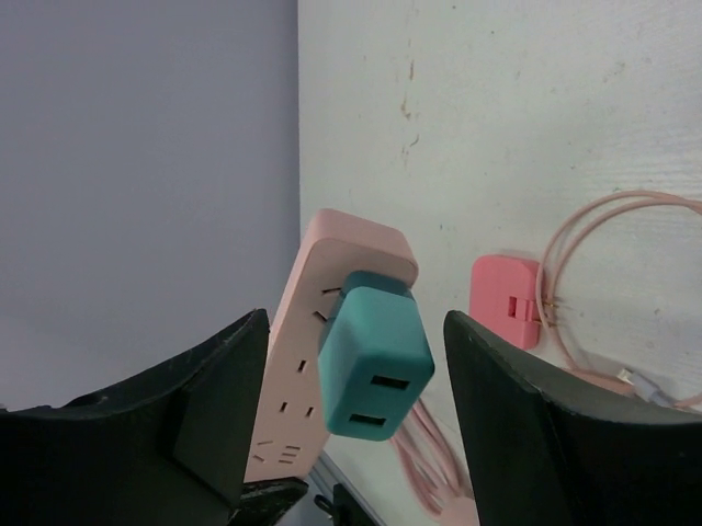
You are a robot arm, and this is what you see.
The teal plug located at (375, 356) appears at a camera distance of 123 mm.
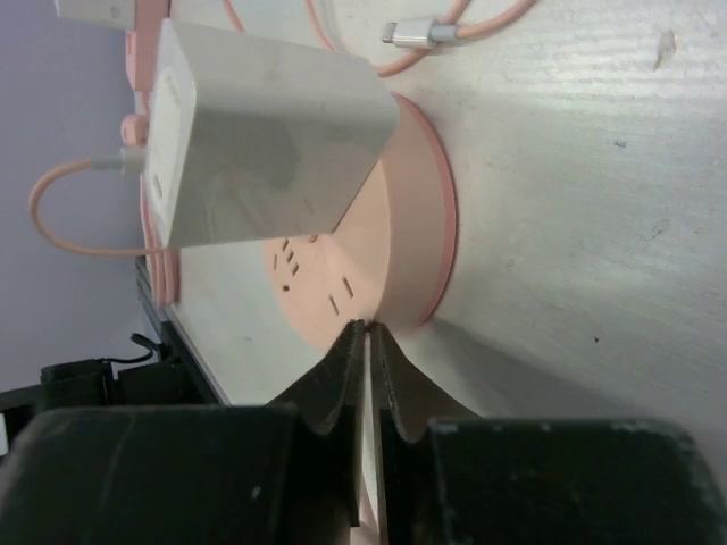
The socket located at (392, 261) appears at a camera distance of 135 mm.
